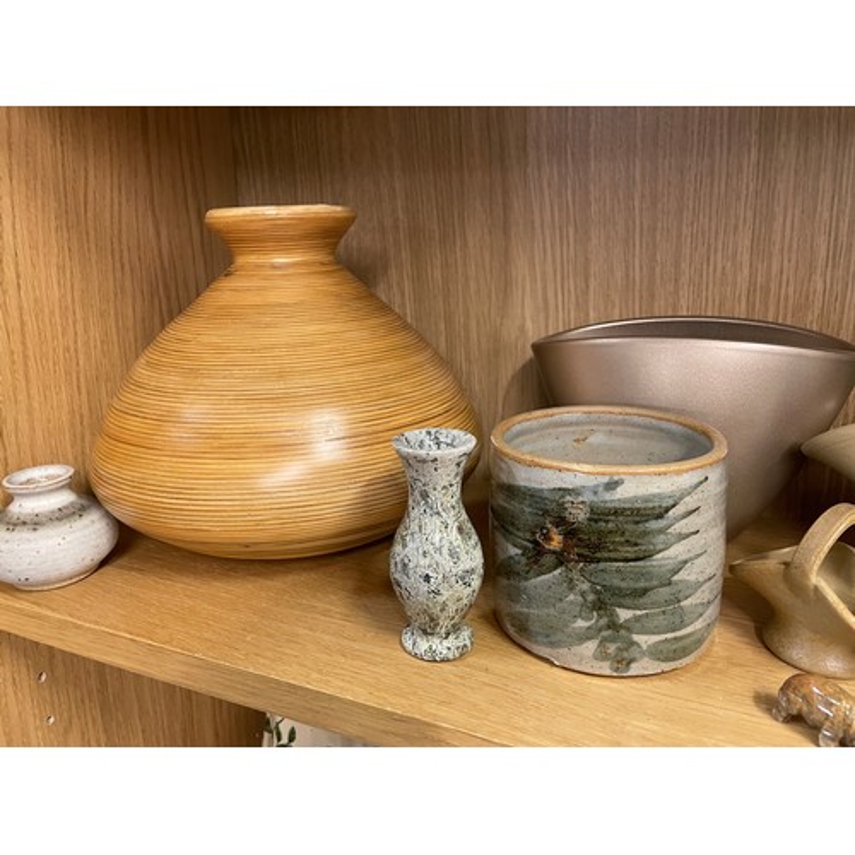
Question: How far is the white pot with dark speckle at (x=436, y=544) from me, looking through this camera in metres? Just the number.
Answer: 0.657

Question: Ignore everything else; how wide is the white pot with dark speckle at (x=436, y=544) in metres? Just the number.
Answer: 0.049

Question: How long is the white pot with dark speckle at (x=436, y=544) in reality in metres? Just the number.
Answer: 0.130

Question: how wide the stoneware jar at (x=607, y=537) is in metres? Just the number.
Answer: 0.127

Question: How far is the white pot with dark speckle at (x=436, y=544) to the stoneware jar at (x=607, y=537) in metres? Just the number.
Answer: 0.095

